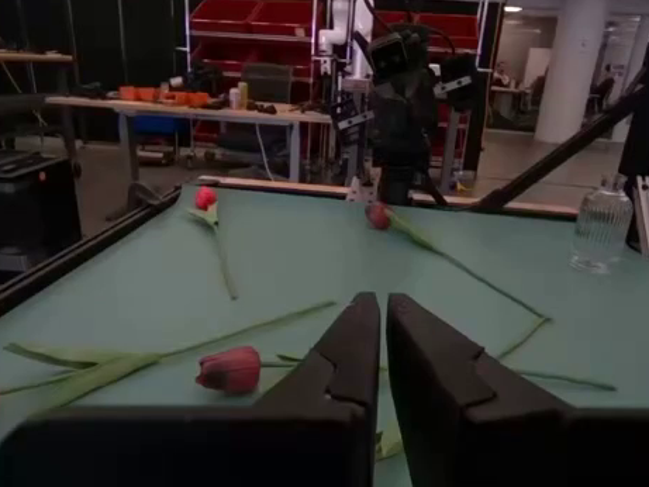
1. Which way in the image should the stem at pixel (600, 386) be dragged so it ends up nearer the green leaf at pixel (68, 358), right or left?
left
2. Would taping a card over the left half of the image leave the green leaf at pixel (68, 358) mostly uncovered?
no
